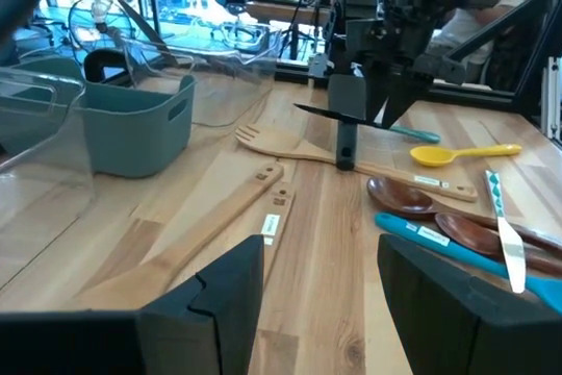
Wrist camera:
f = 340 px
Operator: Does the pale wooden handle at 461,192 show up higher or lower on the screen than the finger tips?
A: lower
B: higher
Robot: B
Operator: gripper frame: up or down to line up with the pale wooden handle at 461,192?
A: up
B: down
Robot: B
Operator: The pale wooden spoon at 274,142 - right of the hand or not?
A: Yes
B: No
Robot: B
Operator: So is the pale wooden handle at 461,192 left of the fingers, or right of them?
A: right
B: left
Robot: A
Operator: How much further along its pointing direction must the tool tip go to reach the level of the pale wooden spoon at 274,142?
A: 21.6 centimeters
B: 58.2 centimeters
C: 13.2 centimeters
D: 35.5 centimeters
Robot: D
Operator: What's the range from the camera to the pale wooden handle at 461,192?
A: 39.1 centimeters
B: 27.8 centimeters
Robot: A
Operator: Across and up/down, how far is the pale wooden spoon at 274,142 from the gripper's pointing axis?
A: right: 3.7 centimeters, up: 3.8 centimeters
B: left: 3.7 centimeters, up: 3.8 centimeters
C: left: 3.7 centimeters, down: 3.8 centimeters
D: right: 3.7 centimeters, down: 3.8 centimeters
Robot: C
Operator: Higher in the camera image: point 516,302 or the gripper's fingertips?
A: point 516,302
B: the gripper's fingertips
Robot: B
